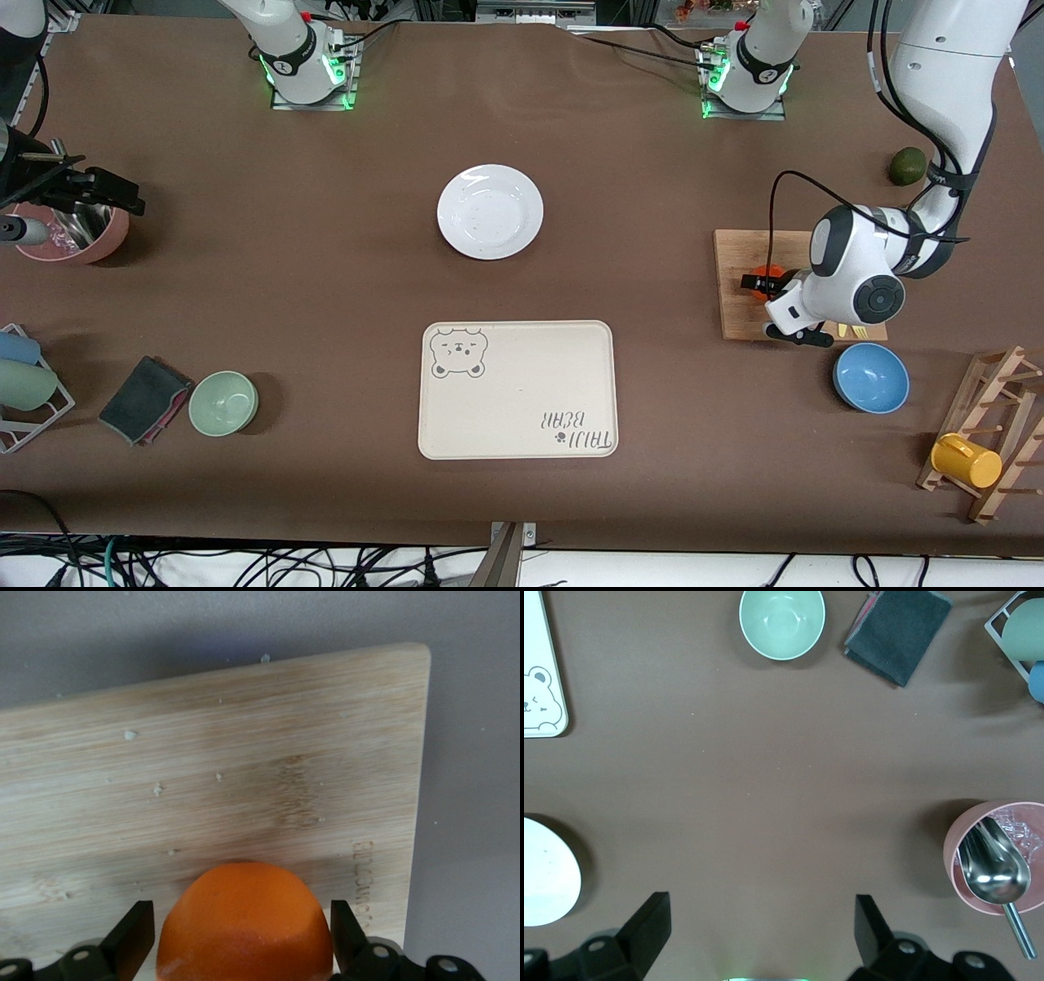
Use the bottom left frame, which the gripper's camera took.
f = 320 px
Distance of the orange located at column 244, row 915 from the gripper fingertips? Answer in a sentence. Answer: Distance from the claw tips to the orange located at column 244, row 915 is estimated at 5.1 cm.
